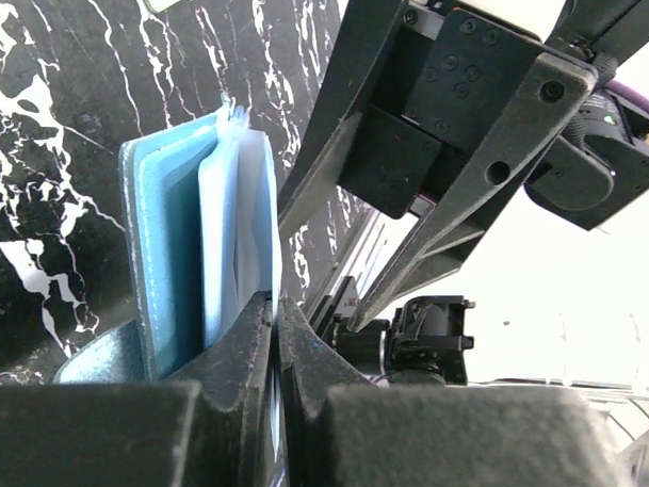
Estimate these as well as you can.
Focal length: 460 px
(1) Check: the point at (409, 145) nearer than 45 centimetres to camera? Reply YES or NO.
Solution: YES
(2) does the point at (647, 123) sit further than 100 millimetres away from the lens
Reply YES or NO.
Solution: YES
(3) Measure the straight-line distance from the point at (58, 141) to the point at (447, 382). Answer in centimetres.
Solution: 38.5 centimetres
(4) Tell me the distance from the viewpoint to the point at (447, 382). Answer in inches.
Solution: 17.5 inches
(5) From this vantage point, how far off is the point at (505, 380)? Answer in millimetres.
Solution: 431 millimetres
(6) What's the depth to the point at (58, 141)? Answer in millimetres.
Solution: 196 millimetres
